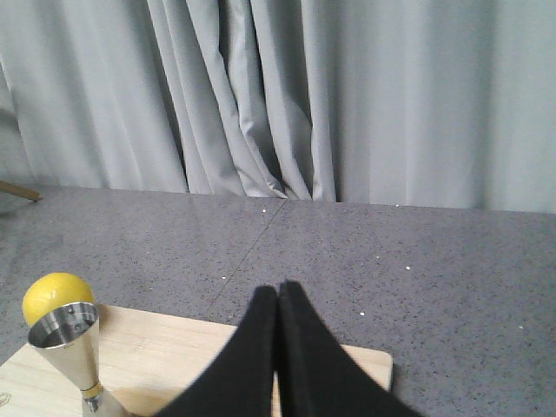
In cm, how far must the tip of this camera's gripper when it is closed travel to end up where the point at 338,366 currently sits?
4.3

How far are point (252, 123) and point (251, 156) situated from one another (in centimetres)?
6.5

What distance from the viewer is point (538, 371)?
0.376 metres

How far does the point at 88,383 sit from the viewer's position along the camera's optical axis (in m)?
0.317

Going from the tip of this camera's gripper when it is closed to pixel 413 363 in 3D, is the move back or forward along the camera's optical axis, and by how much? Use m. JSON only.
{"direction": "forward", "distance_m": 0.282}

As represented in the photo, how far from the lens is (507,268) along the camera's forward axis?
1.659 feet

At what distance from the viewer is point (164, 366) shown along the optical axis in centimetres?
40.8

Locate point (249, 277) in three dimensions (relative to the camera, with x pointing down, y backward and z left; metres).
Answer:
(0.101, -0.548, 0.041)

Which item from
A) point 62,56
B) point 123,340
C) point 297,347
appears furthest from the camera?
point 62,56

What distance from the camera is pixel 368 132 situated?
0.669 m

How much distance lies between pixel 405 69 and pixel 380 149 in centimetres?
12.8

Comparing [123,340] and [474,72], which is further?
[474,72]

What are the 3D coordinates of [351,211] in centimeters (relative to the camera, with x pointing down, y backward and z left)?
(1.9, -67.1, -11.1)

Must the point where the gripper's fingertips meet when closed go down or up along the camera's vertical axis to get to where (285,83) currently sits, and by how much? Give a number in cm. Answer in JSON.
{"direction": "up", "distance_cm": 20.3}

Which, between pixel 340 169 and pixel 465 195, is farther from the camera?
pixel 340 169

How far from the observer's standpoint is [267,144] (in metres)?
0.700

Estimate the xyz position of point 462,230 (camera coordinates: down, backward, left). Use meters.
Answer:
(0.043, -0.587, -0.249)

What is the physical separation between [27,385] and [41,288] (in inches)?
3.56

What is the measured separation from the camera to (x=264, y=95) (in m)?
0.663

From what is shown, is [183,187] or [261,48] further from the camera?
[183,187]

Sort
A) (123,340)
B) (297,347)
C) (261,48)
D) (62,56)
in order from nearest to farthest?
(297,347) < (123,340) < (261,48) < (62,56)

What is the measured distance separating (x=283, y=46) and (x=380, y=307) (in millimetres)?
384

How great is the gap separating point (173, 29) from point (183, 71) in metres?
0.061

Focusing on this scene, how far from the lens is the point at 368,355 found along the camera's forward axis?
1.279 feet

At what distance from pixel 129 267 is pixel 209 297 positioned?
15.4 cm

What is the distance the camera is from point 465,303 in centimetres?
46.1

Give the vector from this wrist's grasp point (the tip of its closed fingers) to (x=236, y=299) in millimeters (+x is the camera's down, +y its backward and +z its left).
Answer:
(88, -395, 54)
